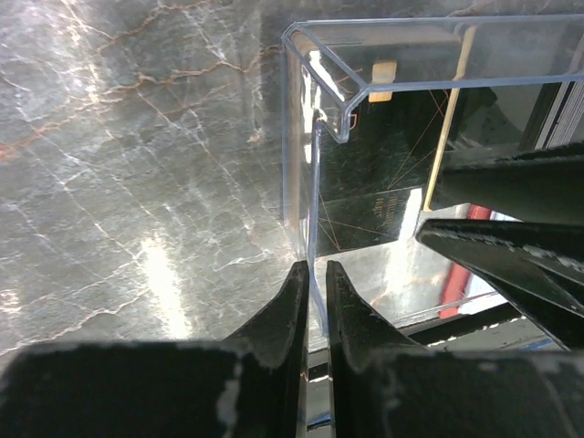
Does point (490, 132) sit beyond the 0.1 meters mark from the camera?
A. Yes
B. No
A.

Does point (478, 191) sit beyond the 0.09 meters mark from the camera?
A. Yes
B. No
A.

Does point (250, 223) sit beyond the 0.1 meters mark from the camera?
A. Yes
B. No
A.

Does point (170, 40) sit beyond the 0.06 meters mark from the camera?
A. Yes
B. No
A.

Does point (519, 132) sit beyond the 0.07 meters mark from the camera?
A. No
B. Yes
B.

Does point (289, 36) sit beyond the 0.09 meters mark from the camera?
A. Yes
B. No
A.

